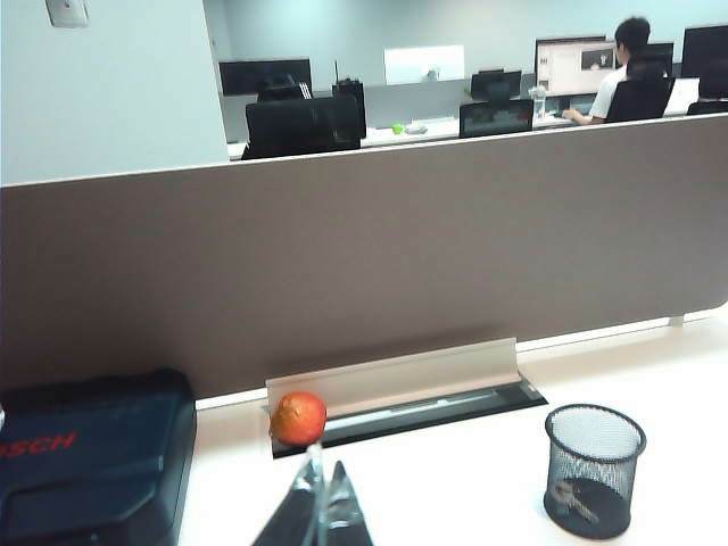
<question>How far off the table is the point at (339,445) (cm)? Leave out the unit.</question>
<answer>0.0</answer>
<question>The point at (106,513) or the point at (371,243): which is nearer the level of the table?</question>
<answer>point at (106,513)</answer>
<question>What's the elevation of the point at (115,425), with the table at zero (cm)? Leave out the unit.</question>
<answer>8.9</answer>
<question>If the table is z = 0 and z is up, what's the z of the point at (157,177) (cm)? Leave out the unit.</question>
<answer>33.3</answer>
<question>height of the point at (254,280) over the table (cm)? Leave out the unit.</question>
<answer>18.8</answer>
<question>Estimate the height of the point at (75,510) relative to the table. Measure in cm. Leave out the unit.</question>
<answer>9.5</answer>
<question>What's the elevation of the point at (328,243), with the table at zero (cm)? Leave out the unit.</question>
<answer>22.6</answer>
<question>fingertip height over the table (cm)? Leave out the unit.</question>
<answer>37.9</answer>
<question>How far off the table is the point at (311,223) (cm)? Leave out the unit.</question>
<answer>25.6</answer>
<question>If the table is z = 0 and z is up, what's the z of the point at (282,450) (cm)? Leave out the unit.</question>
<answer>0.0</answer>
